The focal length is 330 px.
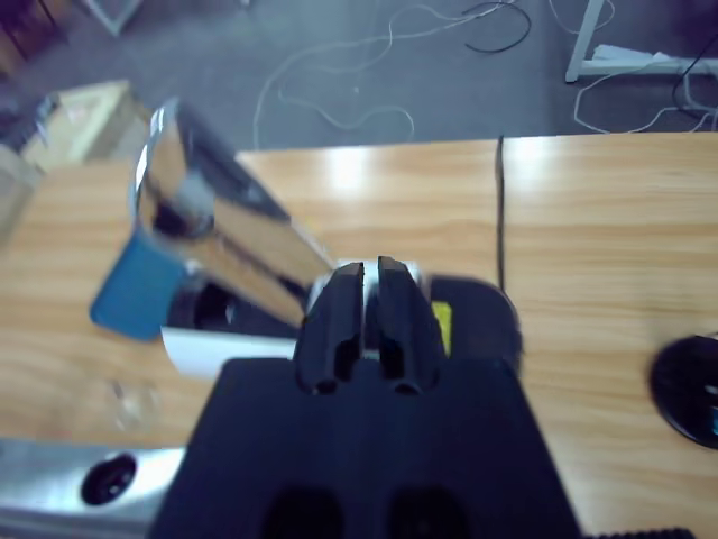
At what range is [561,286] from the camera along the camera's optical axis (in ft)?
1.335

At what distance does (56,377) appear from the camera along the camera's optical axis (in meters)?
0.525

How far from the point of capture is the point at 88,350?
20.97 inches

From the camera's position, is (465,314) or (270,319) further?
(465,314)

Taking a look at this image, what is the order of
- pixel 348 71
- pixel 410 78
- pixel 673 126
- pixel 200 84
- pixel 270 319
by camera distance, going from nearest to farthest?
pixel 270 319
pixel 673 126
pixel 410 78
pixel 348 71
pixel 200 84

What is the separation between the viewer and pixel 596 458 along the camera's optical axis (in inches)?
13.03

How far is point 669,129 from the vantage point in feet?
4.234

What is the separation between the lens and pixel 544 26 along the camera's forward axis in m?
1.660

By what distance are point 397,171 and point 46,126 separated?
150.3 centimetres

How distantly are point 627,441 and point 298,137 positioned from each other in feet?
5.892

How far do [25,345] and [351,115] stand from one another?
1.587 m

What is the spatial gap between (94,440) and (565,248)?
0.697 metres

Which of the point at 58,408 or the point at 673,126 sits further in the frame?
the point at 673,126

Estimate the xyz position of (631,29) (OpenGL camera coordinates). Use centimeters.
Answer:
(126.6, 122.4, -154.0)

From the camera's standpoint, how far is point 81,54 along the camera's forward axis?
281.2 cm

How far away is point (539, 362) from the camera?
0.379 meters

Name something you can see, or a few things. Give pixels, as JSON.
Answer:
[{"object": "machine", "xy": [338, 325]}]

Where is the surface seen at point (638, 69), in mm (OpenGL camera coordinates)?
(1180, 936, -1408)
